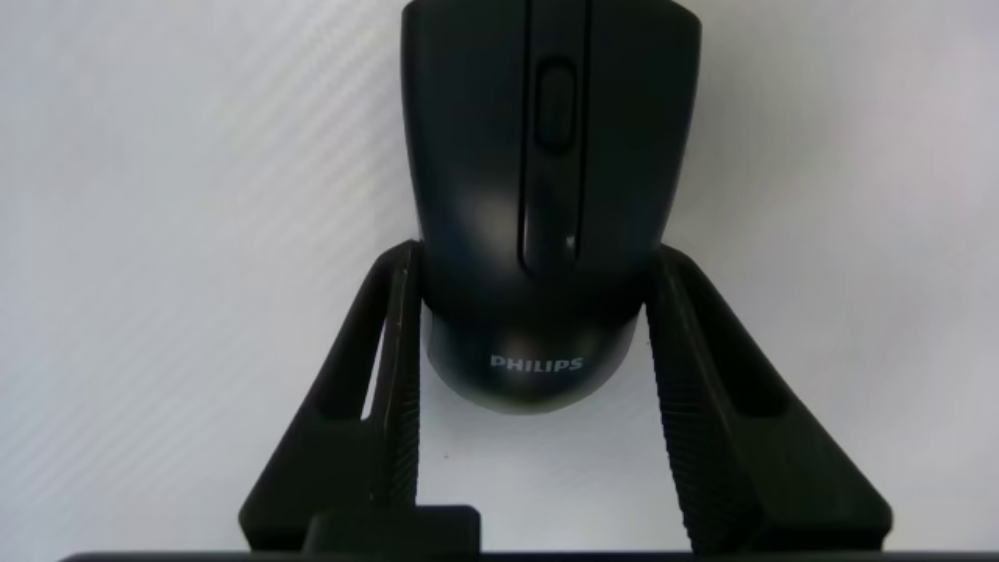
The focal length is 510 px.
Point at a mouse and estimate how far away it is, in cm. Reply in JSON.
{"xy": [545, 141], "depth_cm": 9.2}
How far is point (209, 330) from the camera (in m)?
0.145
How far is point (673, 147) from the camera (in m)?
0.097
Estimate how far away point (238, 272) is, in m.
0.138
